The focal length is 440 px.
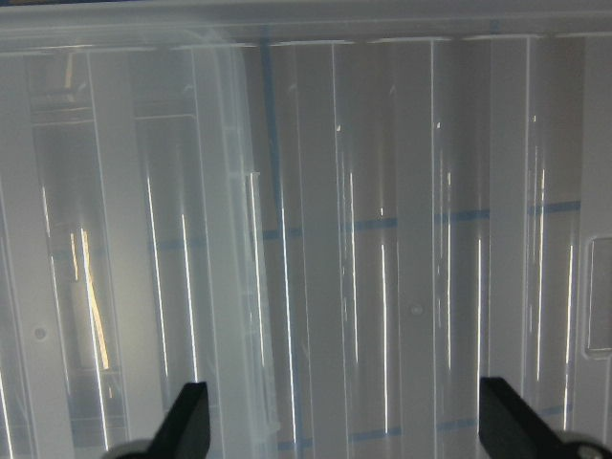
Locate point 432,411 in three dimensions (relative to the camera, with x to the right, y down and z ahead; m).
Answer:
(0.143, 0.209, 0.510)

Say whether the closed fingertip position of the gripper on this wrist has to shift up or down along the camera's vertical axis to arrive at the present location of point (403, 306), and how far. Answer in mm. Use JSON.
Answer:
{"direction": "down", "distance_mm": 27}

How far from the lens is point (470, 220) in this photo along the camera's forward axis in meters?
0.482

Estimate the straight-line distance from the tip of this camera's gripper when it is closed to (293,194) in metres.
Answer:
0.317

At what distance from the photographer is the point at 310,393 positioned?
0.495 meters

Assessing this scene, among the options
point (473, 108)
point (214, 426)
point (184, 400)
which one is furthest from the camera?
point (473, 108)

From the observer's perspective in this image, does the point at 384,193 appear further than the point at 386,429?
No

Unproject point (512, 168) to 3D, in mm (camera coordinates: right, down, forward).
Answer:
(219, -65, 477)

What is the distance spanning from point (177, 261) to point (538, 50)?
0.432 m

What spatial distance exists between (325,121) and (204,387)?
35.5 centimetres

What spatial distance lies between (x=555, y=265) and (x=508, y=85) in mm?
205

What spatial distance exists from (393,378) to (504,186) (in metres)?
0.243

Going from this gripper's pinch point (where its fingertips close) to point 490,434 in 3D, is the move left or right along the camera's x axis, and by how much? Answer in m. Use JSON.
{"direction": "right", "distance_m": 0.045}

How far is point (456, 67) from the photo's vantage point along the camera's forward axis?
0.457m

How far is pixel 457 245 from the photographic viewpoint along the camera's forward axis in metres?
0.485

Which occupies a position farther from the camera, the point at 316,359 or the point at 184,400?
the point at 316,359

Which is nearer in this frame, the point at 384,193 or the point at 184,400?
the point at 184,400

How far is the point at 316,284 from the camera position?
1.568ft

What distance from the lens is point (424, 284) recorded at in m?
0.488

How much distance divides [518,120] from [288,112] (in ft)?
0.800

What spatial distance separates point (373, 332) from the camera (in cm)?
49.1

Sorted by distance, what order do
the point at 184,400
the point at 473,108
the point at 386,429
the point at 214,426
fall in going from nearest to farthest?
the point at 184,400 → the point at 214,426 → the point at 473,108 → the point at 386,429

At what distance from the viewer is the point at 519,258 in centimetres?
49.3

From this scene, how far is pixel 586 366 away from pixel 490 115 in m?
0.316

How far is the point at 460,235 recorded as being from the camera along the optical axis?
0.483 meters

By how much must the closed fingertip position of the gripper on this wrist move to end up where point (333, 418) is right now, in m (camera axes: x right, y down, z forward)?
(0.017, 0.155, 0.341)

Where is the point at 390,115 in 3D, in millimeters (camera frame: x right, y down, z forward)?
(85, -118, 459)
